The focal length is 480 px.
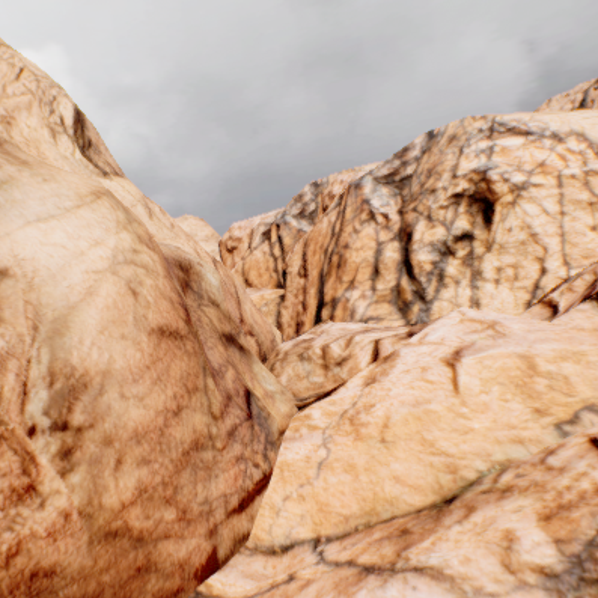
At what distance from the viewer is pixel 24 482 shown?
17.8 ft

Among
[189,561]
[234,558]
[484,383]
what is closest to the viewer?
[189,561]

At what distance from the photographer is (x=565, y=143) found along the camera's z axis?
22.1m

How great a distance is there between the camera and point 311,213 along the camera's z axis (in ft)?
141

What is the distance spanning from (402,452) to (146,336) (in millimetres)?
5286

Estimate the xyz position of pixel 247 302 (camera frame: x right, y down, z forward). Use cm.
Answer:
(-188, 15, 1691)

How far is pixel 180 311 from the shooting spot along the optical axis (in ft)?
26.7

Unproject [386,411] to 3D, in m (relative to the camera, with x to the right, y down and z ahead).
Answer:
(1.73, 2.34, 10.00)

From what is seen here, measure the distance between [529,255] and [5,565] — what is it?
20.9 meters

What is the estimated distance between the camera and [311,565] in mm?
7848

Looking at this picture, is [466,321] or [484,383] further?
[466,321]

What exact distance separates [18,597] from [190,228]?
2259 inches

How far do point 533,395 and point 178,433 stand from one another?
6.65 metres

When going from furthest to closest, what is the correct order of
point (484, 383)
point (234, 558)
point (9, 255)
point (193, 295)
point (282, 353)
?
1. point (282, 353)
2. point (193, 295)
3. point (484, 383)
4. point (234, 558)
5. point (9, 255)

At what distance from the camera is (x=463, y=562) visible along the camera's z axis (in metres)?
6.22

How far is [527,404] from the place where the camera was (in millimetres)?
9422

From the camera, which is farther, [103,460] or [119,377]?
[119,377]

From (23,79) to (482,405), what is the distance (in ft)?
51.2

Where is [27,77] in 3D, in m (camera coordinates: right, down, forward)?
(-8.42, -6.81, 14.42)

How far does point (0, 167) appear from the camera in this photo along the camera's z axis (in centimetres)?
729

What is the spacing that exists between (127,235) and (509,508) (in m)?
7.09

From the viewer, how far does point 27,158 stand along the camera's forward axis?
25.9 feet

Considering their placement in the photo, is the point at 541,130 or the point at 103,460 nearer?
the point at 103,460
